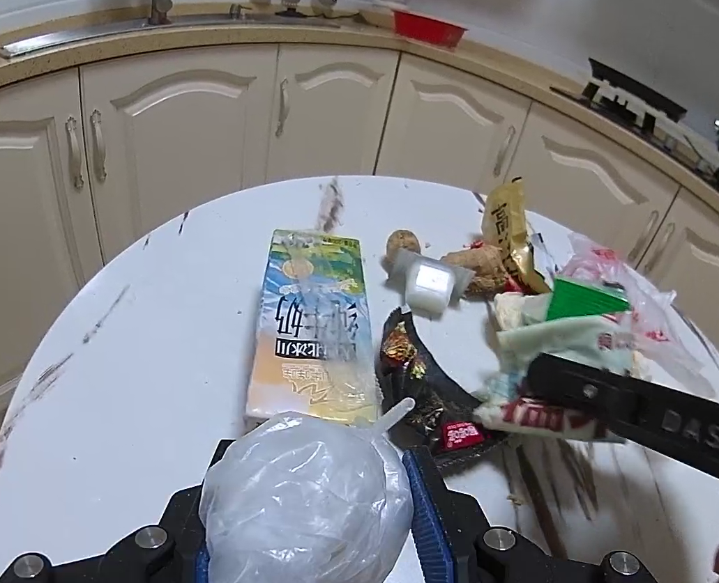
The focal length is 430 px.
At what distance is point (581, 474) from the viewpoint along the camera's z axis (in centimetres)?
21.4

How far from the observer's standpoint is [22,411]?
173 mm

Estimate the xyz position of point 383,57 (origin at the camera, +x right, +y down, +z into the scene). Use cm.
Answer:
(7.9, -66.6, 113.8)

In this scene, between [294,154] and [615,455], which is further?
[294,154]

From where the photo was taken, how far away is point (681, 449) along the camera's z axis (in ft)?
0.406

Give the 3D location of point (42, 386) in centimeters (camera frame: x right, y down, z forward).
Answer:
(-16.6, 4.5, 18.8)

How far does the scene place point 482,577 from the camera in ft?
0.222

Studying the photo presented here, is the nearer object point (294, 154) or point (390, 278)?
point (390, 278)

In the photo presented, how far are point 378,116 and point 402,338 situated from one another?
3.871 ft

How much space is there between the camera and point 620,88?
912 mm

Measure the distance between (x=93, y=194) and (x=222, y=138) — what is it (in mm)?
309

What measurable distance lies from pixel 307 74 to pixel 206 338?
933 mm

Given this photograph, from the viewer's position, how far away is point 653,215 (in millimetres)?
880

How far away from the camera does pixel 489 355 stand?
27.4cm

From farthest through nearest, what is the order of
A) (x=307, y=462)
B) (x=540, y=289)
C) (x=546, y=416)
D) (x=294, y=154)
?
1. (x=294, y=154)
2. (x=540, y=289)
3. (x=546, y=416)
4. (x=307, y=462)

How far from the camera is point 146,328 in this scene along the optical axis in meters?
0.236

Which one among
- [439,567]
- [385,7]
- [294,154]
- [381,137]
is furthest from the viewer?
[385,7]

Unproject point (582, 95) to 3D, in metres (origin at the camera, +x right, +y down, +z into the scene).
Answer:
(0.672, -0.608, 1.128)

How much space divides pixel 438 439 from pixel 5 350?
0.964 metres

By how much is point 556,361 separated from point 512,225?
6.86 inches

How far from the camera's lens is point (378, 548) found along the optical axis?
93mm

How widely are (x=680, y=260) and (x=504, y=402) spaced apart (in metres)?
0.987
